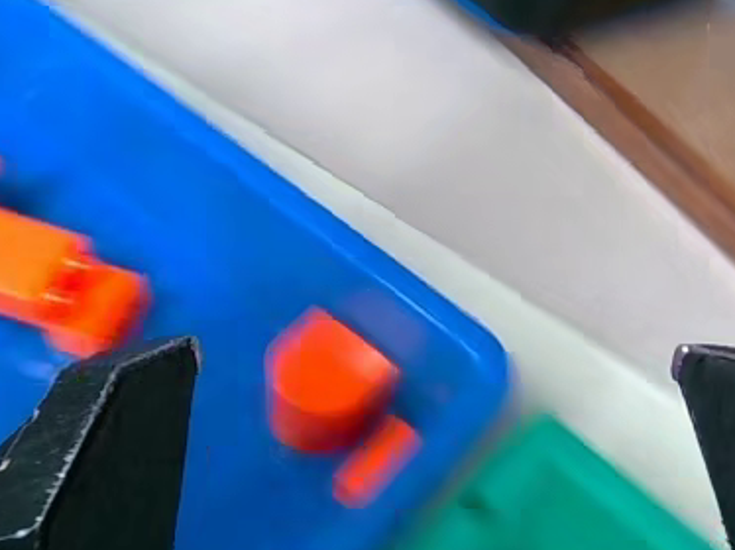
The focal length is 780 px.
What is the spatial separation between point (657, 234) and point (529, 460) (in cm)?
14.1

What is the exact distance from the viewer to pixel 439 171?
33.0 centimetres

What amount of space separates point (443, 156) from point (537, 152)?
40 mm

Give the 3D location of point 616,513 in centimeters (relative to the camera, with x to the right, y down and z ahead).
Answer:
(6.8, 6.5, 20.5)

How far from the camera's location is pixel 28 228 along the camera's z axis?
9.02 inches

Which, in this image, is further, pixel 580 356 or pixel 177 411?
pixel 580 356

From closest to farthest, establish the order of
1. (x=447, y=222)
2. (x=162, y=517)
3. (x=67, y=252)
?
(x=162, y=517) → (x=67, y=252) → (x=447, y=222)

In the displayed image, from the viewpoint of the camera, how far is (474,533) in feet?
0.651

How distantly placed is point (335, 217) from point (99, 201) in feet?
0.316

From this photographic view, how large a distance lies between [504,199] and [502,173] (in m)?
0.013

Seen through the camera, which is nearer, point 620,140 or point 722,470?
point 722,470

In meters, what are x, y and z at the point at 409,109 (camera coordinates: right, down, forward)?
(0.019, -0.073, 0.350)

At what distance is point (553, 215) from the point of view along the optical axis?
31.7cm

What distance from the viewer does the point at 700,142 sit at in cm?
34.9

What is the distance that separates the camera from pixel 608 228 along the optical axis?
312mm

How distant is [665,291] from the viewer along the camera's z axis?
300 millimetres

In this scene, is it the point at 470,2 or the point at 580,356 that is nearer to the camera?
the point at 580,356

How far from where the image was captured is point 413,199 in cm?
32.2

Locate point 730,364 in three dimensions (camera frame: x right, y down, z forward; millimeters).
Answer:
(43, 11, 90)

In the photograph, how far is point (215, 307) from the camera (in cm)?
24.6

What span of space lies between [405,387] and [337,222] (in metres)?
0.050

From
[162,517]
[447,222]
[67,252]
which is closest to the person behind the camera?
[162,517]

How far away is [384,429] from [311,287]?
4.6cm
